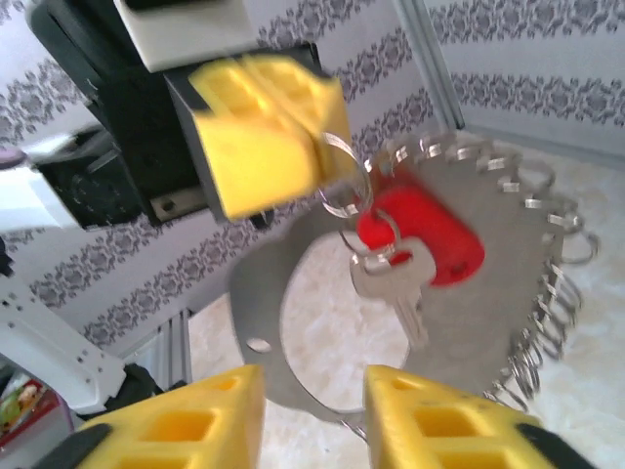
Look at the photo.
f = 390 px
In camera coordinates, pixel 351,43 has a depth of 74.1 centimetres.
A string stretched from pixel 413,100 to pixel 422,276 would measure 79.8 centimetres.
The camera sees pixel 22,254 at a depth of 70.4 centimetres.
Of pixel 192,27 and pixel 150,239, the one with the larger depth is pixel 150,239.
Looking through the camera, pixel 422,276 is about 11.9 centimetres away.
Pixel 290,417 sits 49.8 centimetres from the camera.
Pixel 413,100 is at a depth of 83.0 centimetres.
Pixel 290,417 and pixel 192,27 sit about 46.8 centimetres from each other.
